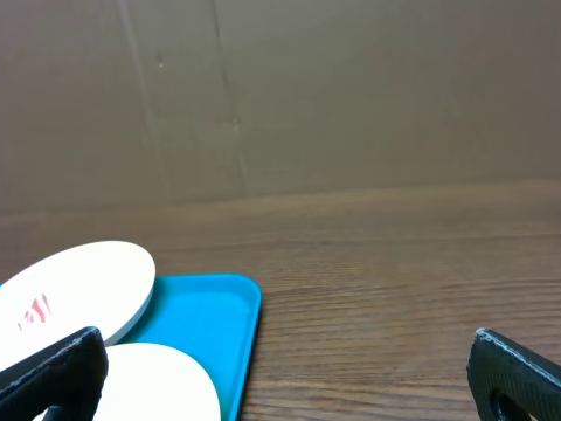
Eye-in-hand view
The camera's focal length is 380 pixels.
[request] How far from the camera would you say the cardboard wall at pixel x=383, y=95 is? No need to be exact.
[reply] 55 cm
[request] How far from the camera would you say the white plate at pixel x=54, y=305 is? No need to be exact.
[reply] 42 cm
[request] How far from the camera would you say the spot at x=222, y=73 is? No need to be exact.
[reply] 57 cm
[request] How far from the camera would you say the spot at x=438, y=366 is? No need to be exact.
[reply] 30 cm
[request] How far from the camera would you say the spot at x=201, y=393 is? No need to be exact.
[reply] 29 cm
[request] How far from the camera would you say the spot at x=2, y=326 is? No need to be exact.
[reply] 39 cm
